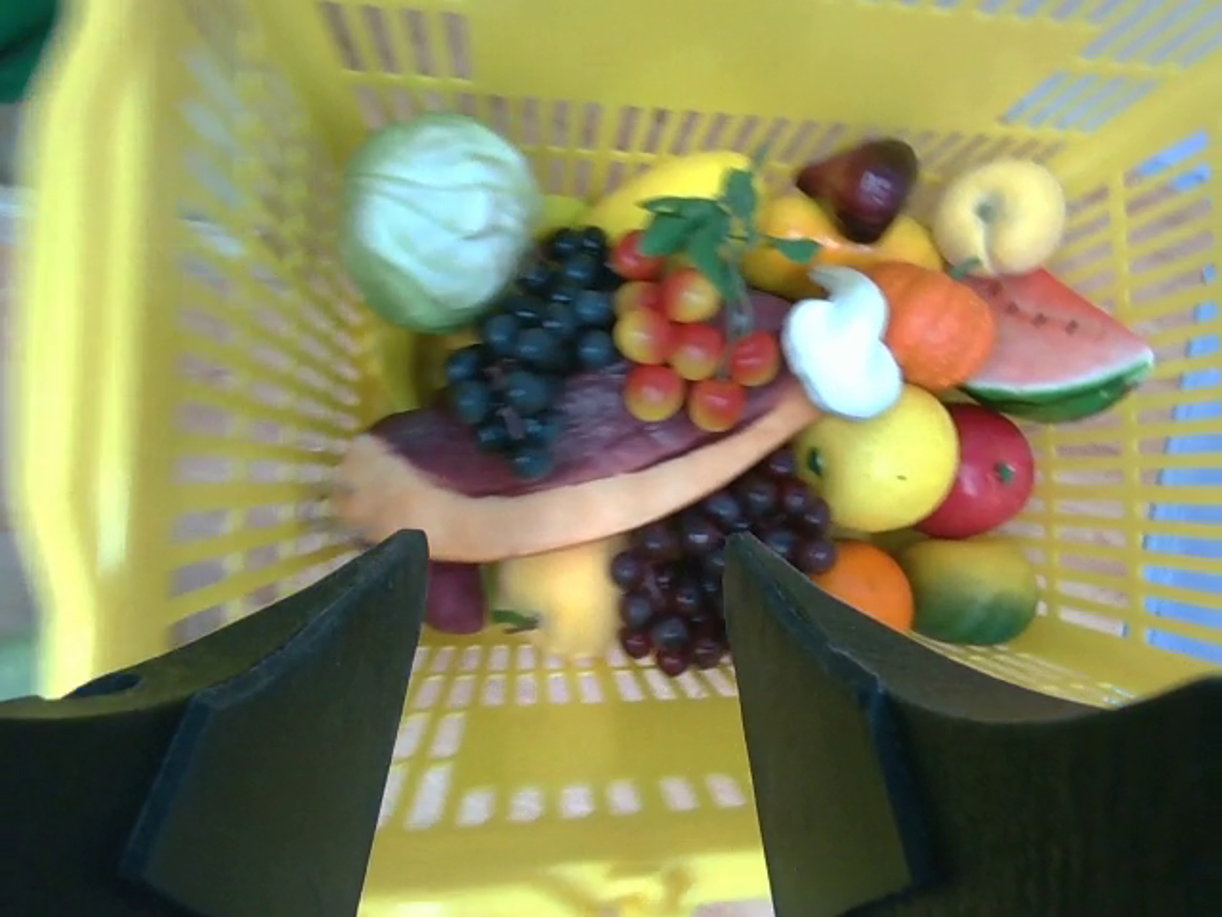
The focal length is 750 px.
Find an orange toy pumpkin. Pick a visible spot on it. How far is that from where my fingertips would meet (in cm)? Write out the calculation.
Where the fingertips would meet: pixel (573, 551), depth ~ 14.9 cm
Orange toy pumpkin: pixel (940, 339), depth ~ 35.0 cm
Forward = object depth - fingertip depth = 35.0 - 14.9 = 20.1 cm
Right of the fingertips ~ 16.5 cm
Down from the fingertips ~ -7.4 cm
Straight-line distance = sqrt(forward**2 + right**2 + down**2) = sqrt(20.1**2 + 16.5**2 + (-7.4)**2) = 27.0 cm
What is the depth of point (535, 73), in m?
0.320
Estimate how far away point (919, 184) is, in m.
0.407
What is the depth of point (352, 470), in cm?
32.5
